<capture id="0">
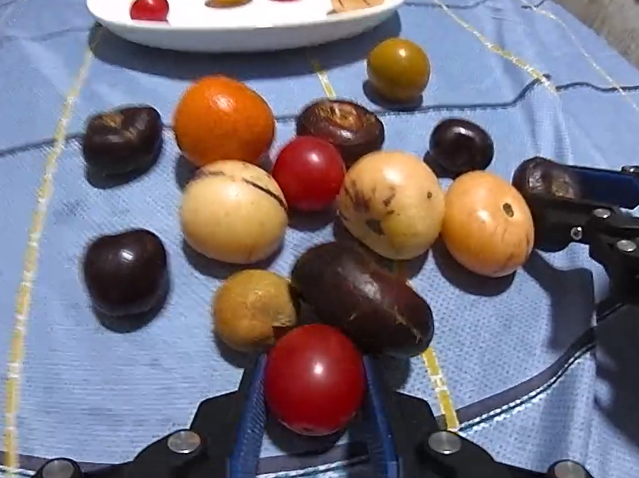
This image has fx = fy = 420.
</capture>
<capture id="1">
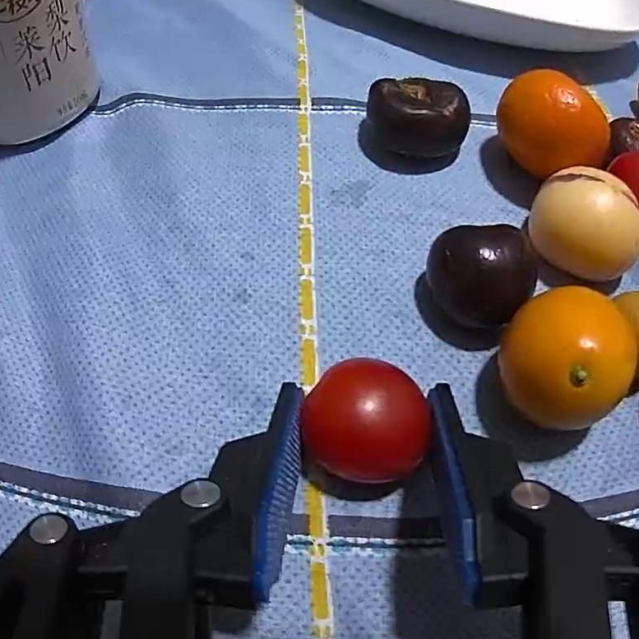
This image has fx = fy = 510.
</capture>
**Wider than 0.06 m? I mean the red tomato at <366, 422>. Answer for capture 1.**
no

